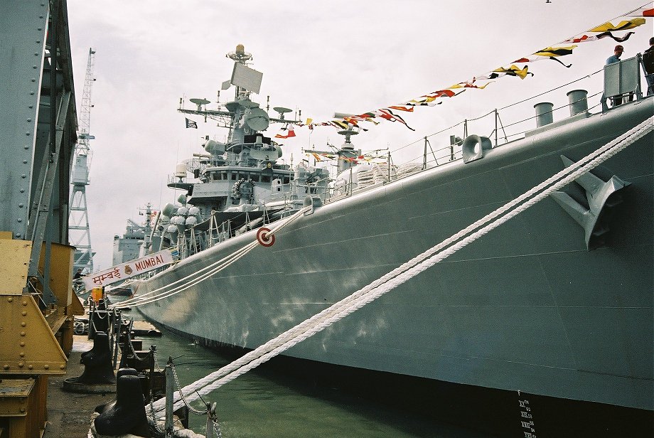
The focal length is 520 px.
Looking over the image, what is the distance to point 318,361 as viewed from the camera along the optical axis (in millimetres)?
9547

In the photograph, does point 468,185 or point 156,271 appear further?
point 156,271

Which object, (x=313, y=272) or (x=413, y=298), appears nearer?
(x=413, y=298)

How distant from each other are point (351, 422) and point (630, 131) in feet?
17.4

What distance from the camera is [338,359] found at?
29.7 ft

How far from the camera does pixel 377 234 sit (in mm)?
8133

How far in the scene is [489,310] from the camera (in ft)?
21.9

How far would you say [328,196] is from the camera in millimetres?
9945

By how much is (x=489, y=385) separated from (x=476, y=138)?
10.4ft

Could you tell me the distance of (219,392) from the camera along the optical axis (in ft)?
31.7

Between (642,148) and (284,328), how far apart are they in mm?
7064

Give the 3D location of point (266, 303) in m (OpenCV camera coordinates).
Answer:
(-1.25, 1.77, 10.93)

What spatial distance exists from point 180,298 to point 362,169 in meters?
8.86

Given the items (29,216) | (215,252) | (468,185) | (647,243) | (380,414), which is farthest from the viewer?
(215,252)

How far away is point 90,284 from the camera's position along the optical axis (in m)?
13.3

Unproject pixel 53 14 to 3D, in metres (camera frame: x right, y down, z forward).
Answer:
(-2.30, -1.72, 4.41)

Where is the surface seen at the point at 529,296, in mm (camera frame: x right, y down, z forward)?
(2405, 926, 6238)

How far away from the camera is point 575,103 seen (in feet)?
20.2

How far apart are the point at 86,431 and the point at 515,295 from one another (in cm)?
485

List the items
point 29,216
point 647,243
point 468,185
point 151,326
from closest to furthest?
point 29,216, point 647,243, point 468,185, point 151,326

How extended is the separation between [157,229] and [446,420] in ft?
72.6

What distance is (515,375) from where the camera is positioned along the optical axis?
642 cm

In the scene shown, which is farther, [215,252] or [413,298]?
[215,252]
